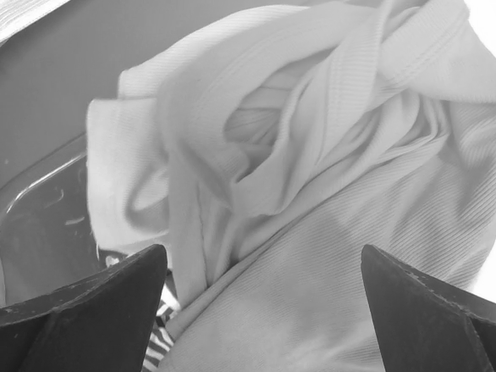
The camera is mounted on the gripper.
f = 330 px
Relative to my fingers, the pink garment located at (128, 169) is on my left.
